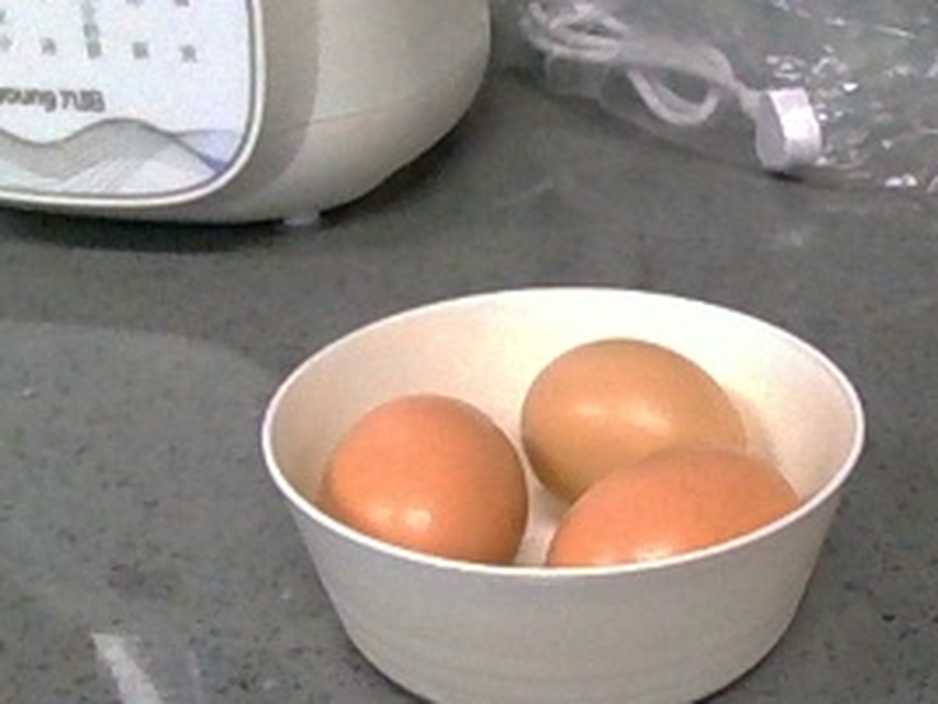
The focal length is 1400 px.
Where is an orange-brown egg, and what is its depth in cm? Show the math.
Location: (684, 502)
Edge pixels: (555, 537), (777, 473)
Size in pixels = √((777 - 555)² + (537 - 473)²) = 231 px
Physical size ≈ 4.6 cm
Depth = focal length · physical size / size in pixels = 1400 · 4.6 / 231 = 27.9 cm
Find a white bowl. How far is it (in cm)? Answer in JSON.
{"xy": [519, 646], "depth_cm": 24.7}
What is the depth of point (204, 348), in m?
0.419
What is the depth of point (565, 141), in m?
0.608
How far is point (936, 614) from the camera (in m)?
0.305
